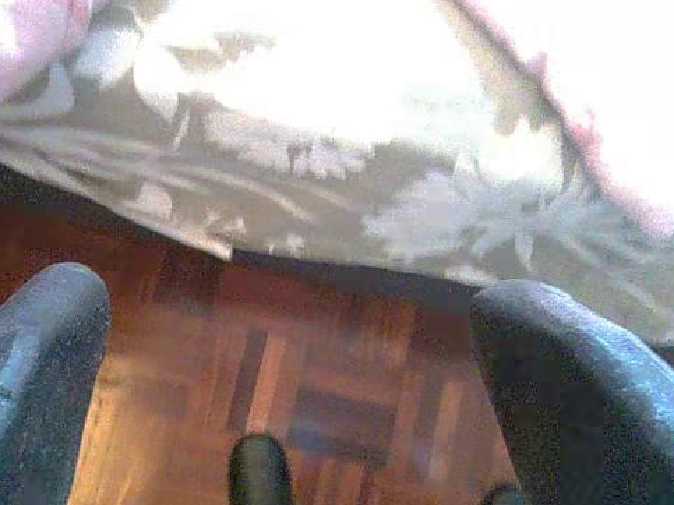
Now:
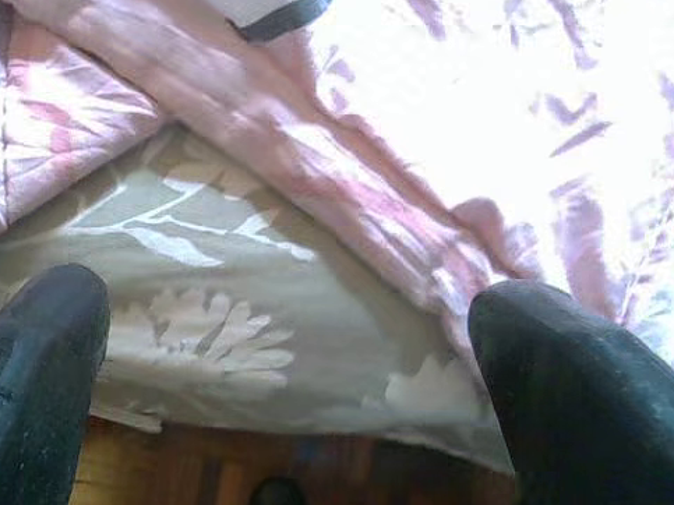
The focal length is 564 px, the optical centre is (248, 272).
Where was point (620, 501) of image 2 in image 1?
on the gripper
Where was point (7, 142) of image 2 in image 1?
out of view
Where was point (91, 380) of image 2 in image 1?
on the gripper
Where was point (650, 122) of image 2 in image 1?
out of view
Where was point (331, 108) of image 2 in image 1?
out of view
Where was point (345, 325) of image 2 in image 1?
[450, 82]
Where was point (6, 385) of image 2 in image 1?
on the gripper
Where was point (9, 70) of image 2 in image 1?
out of view
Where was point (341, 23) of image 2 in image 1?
out of view
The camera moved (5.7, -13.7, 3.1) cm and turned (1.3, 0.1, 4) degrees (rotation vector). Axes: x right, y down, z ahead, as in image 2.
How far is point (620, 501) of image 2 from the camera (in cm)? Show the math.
Same point in image 1: it moves with the camera, so can't triangulate
Estimated depth: about 6.3 cm
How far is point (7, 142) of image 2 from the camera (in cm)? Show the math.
Same point in image 1: out of view, so can't triangulate
Estimated depth: about 26.0 cm
